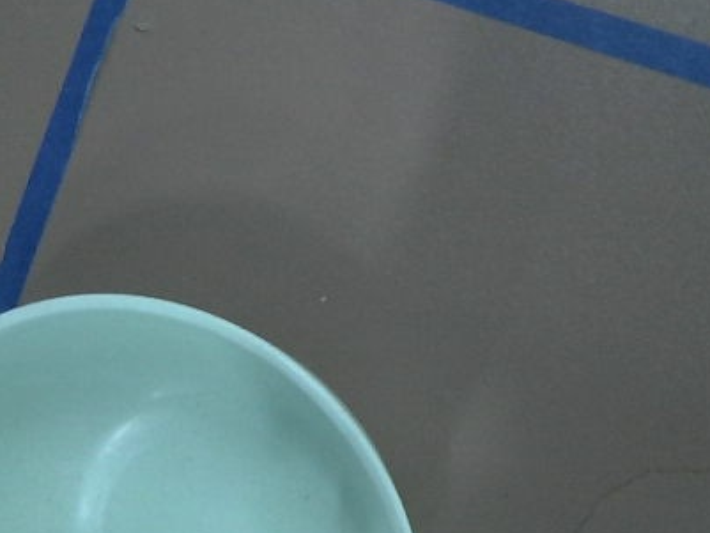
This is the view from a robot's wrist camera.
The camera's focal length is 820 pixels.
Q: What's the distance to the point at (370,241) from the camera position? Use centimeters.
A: 21.9 centimeters
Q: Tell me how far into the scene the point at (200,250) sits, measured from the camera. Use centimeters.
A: 22.8 centimeters
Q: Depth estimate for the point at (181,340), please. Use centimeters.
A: 18.4 centimeters
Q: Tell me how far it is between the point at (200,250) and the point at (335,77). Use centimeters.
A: 6.0 centimeters
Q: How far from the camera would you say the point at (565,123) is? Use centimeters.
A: 21.1 centimeters
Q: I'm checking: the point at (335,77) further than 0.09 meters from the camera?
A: yes
